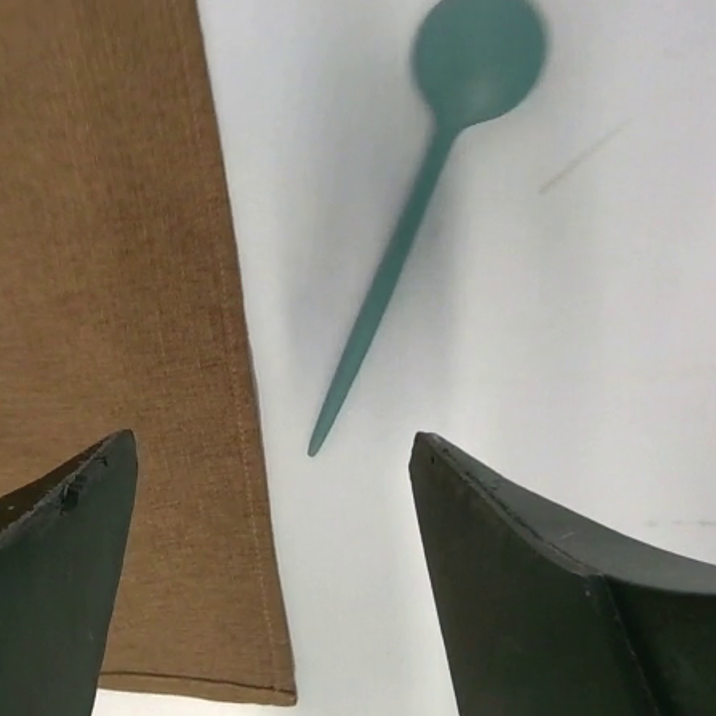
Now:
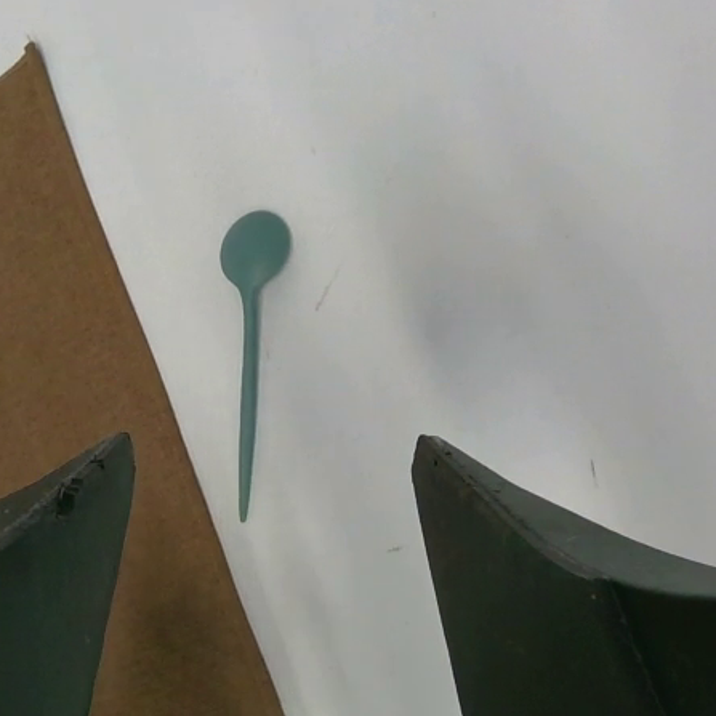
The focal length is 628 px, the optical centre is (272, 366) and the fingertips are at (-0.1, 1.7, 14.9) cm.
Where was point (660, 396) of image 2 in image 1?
out of view
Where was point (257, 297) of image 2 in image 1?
[455, 138]
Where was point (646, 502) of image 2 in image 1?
out of view
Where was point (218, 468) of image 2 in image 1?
[297, 387]
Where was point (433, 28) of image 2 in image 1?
out of view
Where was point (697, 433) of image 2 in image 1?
out of view
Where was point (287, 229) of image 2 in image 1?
[550, 37]
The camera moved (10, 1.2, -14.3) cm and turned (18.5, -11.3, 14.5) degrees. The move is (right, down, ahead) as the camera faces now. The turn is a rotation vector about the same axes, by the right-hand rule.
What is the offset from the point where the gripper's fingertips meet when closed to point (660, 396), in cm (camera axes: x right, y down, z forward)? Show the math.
Match in image 1: out of view, so can't triangulate
Estimated depth ≈ 27.3 cm
Right of the camera ≈ 17.2 cm
Down from the camera ≈ 1.4 cm
Offset = (right, down, depth) − fingertips = (17.2, 1.4, 27.3) − (-0.1, 1.7, 14.9) = (17.3, -0.3, 12.4) cm
Between the fingers? no
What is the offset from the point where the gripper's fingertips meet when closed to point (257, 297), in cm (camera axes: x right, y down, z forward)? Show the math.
Match in image 1: (455, 138)
Lens distortion: small
Corrected for the turn = (455, 138) rotated by (-18.5, 11.3, -14.5) degrees = (540, 287)
Parallax in x = 540 − 257 = 283 px
Pixels from centre = 540 − 272 = 268 px
Depth = (focal length × move right − pixels from centre × move ahead) / parallax = (628 × 10 − 268 × (-14.3)) / 283 = (6280 − (-3832.4)) / 283 = 10112.4 / 283 = 35.7 cm
Right of the camera = (x − centre x) × depth / focal length = (257 − 272) × 35.7 / 628 = -0.9 cm
Down from the camera = (y − centre y) × depth / focal length = (297 − 366) × 35.7 / 628 = -3.9 cm
Offset = (right, down, depth) − fingertips = (-0.9, -3.9, 35.7) − (-0.1, 1.7, 14.9) = (-0.8, -5.6, 20.8) cm
Between the fingers? no
